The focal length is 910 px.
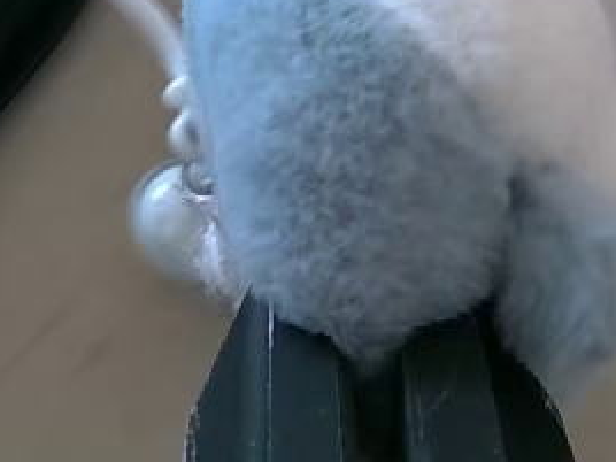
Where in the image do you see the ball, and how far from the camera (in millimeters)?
[407, 70], 86 millimeters

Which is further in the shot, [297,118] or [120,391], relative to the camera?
[120,391]

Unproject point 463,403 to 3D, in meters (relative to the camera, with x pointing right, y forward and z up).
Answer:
(0.015, 0.087, -0.016)

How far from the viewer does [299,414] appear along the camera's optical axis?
85mm

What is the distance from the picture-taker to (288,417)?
0.08 meters

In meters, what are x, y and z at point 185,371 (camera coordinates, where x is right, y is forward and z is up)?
(-0.019, 0.143, -0.022)

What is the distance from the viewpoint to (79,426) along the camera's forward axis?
5.63 inches

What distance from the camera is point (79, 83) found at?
0.500ft

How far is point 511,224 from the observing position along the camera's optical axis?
3.72 inches

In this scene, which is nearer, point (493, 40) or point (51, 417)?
point (493, 40)

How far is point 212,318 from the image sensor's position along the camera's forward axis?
0.472ft

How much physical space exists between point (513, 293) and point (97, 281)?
76 mm

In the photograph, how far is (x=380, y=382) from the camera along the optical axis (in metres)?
0.10

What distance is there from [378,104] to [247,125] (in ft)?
0.05

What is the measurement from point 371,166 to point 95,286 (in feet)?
0.24

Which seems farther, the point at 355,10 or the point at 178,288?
the point at 178,288

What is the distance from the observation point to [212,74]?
0.10 metres
